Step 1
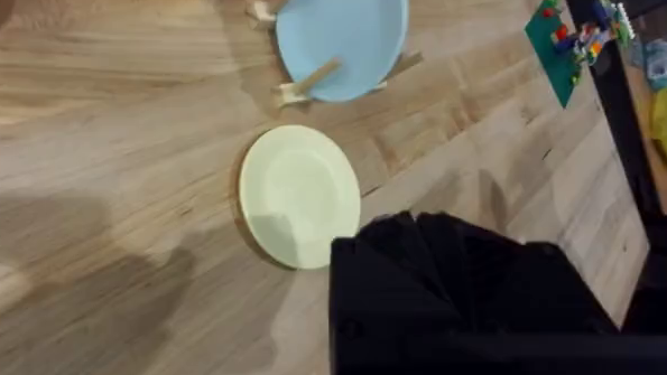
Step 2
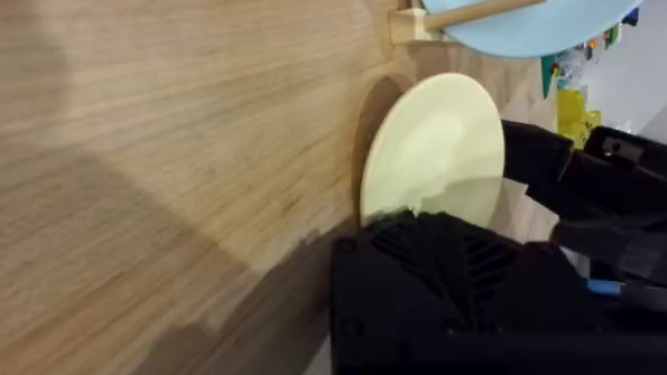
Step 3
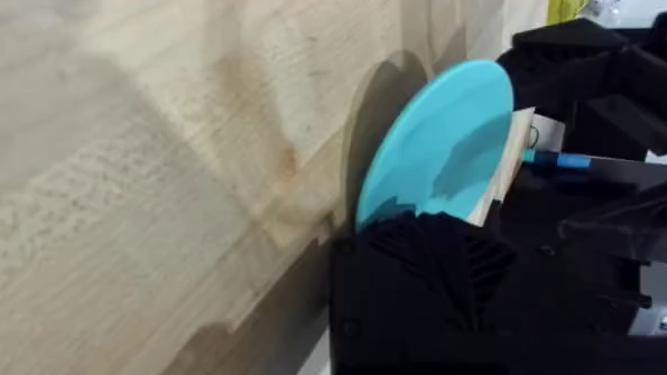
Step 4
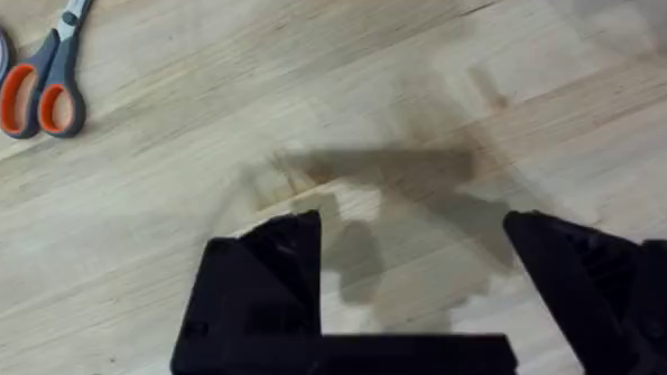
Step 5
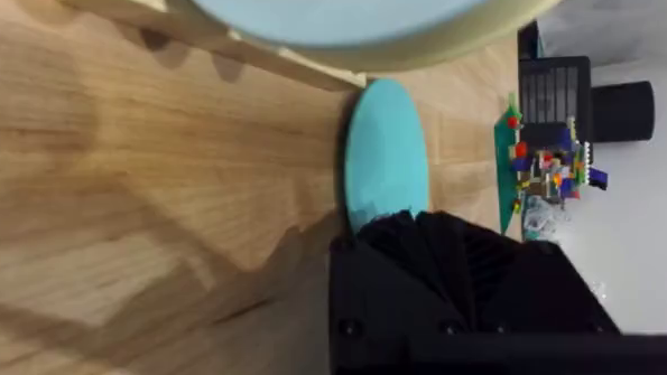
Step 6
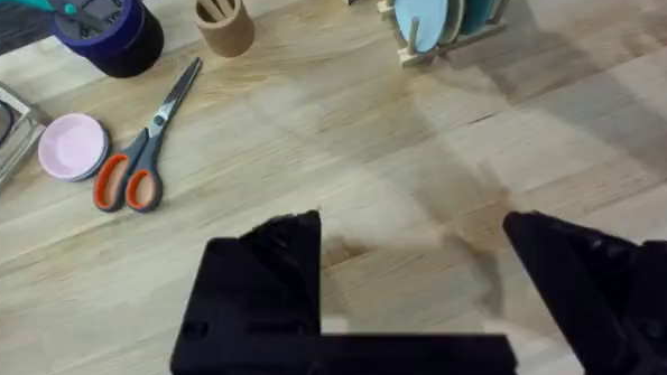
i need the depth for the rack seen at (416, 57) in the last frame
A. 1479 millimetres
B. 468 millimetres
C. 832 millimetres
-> B
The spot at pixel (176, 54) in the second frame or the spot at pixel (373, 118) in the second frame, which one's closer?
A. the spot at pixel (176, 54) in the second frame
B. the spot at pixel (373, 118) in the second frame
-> A
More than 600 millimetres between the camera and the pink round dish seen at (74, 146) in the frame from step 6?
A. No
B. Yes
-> A
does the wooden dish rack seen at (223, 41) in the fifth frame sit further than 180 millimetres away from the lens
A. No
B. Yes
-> A
